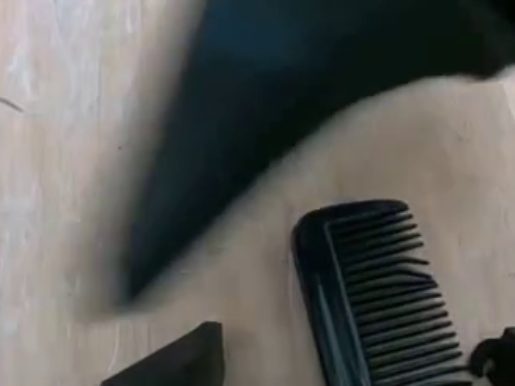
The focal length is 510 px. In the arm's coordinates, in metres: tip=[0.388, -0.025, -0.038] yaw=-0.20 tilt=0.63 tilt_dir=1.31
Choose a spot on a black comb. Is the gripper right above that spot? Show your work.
Black comb: pixel (394, 382)
Where the gripper would land: (359, 342)
Error right in the picture ~ 0.007 m
Error up in the picture ~ -0.009 m
Picture right, in the arm's axes = (cos(yaw), sin(yaw)) = (cos(-0.20), sin(-0.20)) = (0.980, -0.199)
Picture up, in the arm's axes = (-sin(yaw), cos(yaw)) = (0.199, 0.980)
Move = error right * picture right + error up * picture up = 0.007 * (0.980, -0.199) + (-0.009) * (0.199, 0.980) = (0.005, -0.010) m
Target = tip + move = (0.388, -0.025) + (0.005, -0.010) = (0.393, -0.035) m
Distance to move = sqrt(0.005**2 + (-0.010)**2) = 0.011 m
Lined up (within 0.02 m)? 0.011 < 0.02, so yes
